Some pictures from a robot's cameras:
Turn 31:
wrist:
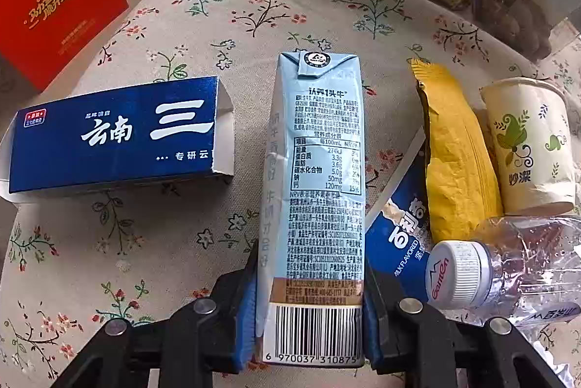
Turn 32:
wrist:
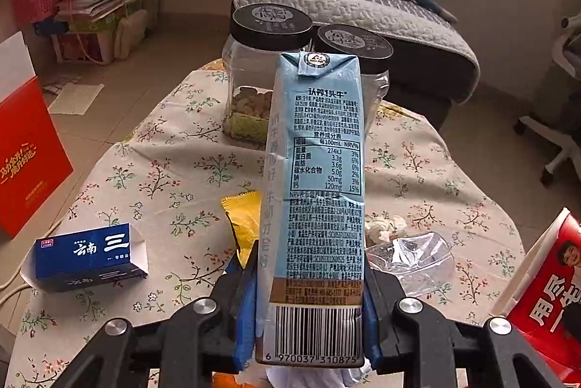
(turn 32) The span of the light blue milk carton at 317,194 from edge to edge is 3 cm.
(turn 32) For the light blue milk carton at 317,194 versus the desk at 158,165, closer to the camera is the light blue milk carton.
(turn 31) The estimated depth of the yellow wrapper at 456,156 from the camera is 14 cm.
